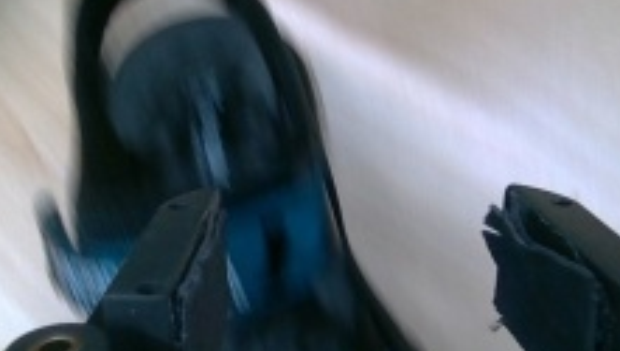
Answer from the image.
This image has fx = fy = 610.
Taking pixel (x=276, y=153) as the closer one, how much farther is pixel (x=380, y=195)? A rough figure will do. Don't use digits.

five centimetres

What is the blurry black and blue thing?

What looks like a strapped sandal

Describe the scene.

A wrist or gripper camera looks down at a pale surface, with a dark gripper finger on each side of the view. A blurred black and blue object that looks like a strapped sandal fills much of the left side. The space between the fingers is mostly pale surface, with the dark object reaching in from the left.

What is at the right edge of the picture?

It is a dark gripper finger with a torn-looking pad on its inner side.

